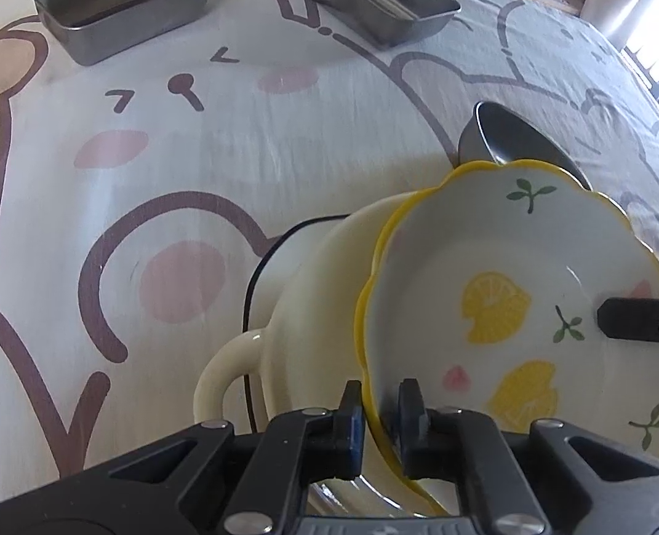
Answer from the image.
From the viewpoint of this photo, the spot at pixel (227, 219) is 25.8 centimeters away.
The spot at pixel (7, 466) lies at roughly 16.3 centimeters from the camera.
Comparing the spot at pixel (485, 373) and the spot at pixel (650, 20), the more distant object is the spot at pixel (650, 20).
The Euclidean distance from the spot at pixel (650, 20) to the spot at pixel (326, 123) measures 307.3 centimeters.
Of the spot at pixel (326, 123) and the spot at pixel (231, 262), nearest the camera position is the spot at pixel (231, 262).
